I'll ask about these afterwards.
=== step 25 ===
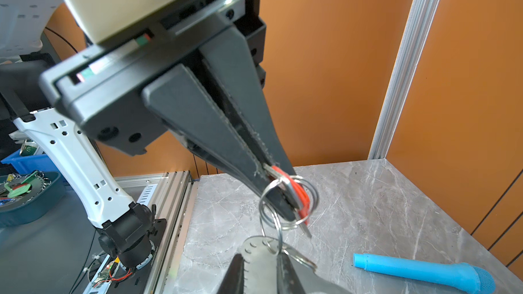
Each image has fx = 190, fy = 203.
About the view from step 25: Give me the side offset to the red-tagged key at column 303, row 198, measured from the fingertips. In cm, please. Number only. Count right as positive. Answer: 1.9
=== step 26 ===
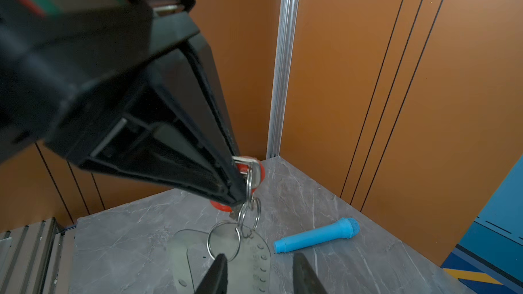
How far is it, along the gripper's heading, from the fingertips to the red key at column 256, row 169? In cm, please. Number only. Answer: 3.0
